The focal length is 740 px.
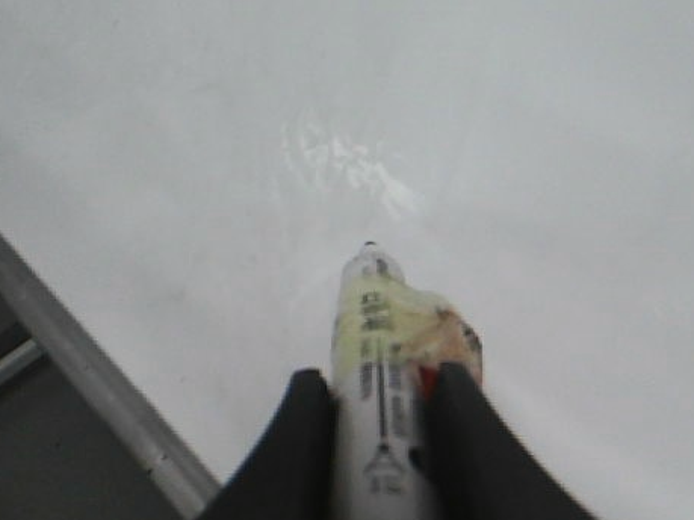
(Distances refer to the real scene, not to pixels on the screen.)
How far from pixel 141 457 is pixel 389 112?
0.518 ft

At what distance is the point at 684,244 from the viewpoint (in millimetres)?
197

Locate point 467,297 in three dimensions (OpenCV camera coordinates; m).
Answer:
(0.036, 0.011, 0.220)

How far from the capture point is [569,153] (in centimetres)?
21.3

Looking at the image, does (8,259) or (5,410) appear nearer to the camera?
(8,259)

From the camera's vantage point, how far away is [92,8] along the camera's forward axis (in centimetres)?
31.8

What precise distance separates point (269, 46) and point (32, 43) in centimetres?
14.0

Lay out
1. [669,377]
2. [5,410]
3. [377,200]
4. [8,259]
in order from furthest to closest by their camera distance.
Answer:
[5,410]
[8,259]
[377,200]
[669,377]

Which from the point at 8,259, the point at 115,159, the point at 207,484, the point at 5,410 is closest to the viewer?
the point at 207,484

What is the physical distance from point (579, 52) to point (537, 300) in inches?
2.97

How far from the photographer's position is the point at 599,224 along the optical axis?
0.207 meters

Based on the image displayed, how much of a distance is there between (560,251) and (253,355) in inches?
4.47

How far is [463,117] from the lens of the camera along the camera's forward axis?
0.753ft

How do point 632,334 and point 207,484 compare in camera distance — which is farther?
point 207,484

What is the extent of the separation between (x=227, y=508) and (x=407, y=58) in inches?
7.43

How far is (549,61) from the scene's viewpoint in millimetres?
220

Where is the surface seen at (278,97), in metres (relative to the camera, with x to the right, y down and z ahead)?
(-0.024, -0.058, 0.261)

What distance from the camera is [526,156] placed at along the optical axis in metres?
0.219

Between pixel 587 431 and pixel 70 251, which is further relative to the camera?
pixel 70 251

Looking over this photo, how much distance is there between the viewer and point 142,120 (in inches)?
11.73

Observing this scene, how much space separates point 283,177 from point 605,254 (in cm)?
11.2

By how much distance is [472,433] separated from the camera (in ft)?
0.297

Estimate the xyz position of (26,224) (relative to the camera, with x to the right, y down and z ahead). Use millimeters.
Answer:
(-142, -16, 338)
